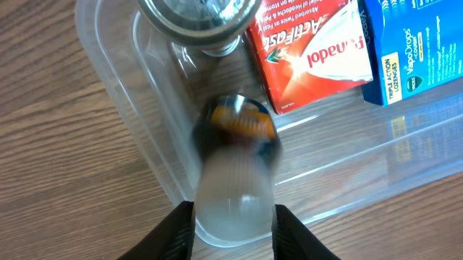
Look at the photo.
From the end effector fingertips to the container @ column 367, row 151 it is 7.0 in.
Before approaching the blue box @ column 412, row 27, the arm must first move 4.5 in to the right and 2.6 in up.
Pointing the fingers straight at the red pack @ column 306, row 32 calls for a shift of 1.9 in to the right and 2.5 in up.
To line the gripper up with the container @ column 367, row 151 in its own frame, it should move 5.0 in to the right and 1.6 in down.
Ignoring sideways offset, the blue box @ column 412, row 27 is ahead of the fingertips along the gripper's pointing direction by 3.6 in.
